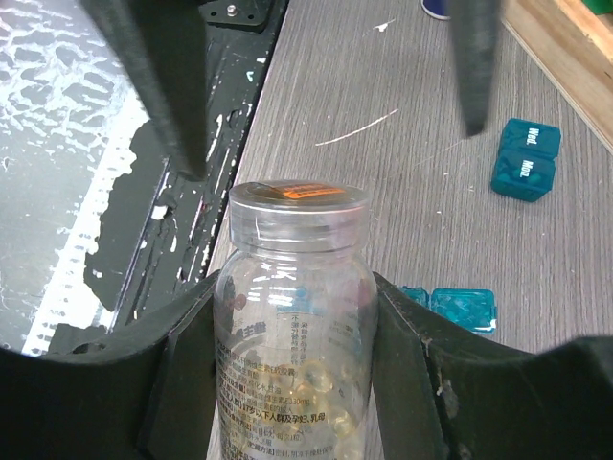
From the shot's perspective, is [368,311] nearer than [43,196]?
Yes

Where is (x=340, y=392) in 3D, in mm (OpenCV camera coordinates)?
(10, 42, 100)

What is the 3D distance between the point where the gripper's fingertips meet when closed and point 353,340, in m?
0.053

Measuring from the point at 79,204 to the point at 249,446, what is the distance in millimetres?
304

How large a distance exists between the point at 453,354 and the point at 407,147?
0.277m

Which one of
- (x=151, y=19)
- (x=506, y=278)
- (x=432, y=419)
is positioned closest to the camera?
(x=432, y=419)

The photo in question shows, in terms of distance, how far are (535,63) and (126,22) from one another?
354mm

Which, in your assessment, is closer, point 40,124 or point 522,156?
point 522,156

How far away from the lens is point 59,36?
39.9cm

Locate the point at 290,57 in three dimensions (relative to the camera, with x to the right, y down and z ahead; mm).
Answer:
(-10, -170, 361)

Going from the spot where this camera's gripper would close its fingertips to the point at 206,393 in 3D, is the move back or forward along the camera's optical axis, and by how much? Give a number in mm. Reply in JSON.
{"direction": "back", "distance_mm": 38}

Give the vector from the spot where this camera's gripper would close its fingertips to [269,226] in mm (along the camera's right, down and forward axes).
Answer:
(-6, -20, -56)

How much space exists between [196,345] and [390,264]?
0.692 feet

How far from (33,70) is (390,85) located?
14.36 inches

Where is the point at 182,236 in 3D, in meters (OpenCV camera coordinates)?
(-0.099, 0.002, 0.314)

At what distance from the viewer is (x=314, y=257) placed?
0.310 ft

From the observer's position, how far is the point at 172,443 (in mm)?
83

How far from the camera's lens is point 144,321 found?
9.3 centimetres

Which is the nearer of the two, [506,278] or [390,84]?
[506,278]

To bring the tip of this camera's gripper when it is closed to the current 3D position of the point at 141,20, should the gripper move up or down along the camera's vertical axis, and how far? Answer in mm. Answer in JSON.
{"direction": "up", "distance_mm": 80}

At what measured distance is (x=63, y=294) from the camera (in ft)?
1.004

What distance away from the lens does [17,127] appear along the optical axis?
0.365m

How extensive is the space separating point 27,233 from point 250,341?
32.5cm

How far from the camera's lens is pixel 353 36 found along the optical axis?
361 millimetres

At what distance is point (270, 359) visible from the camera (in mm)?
95

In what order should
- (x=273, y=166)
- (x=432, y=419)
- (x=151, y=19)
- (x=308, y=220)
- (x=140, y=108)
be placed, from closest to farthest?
1. (x=432, y=419)
2. (x=308, y=220)
3. (x=151, y=19)
4. (x=273, y=166)
5. (x=140, y=108)

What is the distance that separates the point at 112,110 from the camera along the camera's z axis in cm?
35.9
